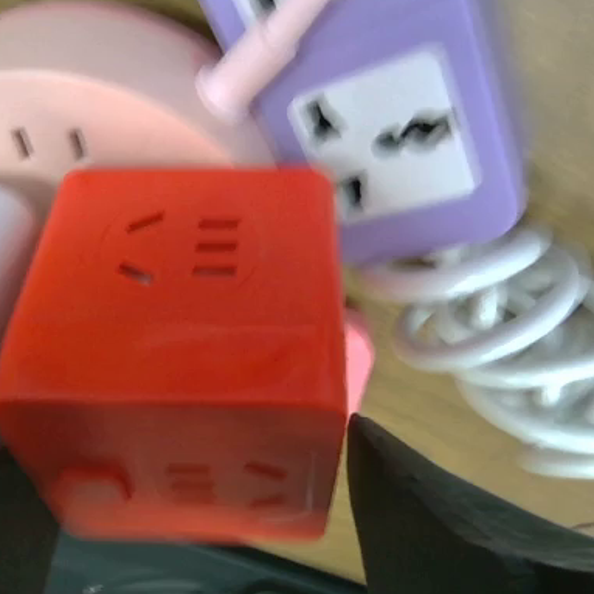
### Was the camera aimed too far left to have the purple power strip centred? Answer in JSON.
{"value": "yes"}

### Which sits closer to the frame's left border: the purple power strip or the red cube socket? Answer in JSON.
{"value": "the red cube socket"}

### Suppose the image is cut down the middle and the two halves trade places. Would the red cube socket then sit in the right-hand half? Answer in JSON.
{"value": "yes"}

